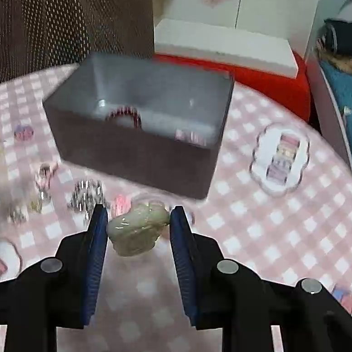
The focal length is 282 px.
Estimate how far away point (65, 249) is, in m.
0.090
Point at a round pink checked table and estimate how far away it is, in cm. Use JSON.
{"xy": [275, 247], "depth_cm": 19.2}
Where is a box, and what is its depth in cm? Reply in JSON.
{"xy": [138, 148], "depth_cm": 20.7}
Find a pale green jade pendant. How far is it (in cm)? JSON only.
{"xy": [138, 227], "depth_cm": 12.1}
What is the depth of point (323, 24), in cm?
96.6
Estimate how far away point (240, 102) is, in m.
0.316
